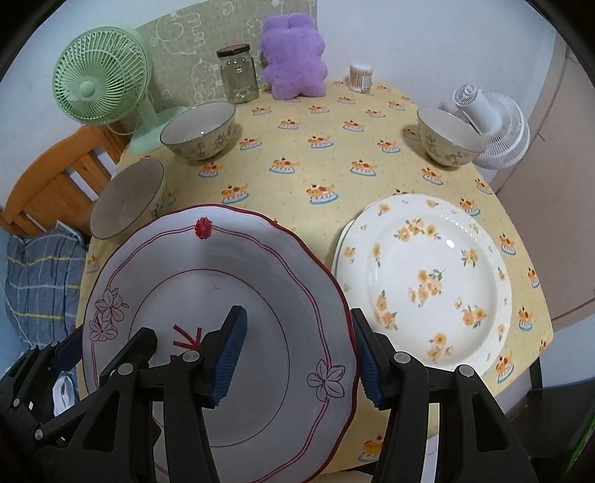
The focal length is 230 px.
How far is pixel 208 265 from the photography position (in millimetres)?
134

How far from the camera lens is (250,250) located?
12.2 centimetres

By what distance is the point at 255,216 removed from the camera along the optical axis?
0.398 ft

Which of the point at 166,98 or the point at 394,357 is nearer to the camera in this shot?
the point at 394,357

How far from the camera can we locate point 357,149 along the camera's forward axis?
0.33 meters

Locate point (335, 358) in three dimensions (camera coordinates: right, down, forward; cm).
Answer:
(1.7, 4.5, 9.2)

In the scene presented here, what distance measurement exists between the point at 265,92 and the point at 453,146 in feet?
1.40

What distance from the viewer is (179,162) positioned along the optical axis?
1.111 feet

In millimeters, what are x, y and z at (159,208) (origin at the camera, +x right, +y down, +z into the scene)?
(-159, -53, 229)

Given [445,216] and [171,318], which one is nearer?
[171,318]

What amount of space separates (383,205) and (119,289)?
0.802ft

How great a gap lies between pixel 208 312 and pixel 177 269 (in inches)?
1.38

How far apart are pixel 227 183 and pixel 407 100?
19.05 inches

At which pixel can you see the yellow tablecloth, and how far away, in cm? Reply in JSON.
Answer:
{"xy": [319, 163], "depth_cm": 31.3}

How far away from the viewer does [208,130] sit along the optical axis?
330 millimetres

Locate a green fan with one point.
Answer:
(100, 86)

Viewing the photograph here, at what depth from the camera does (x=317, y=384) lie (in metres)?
0.09

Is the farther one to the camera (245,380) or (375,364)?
(245,380)

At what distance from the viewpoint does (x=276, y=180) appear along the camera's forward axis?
0.985 ft
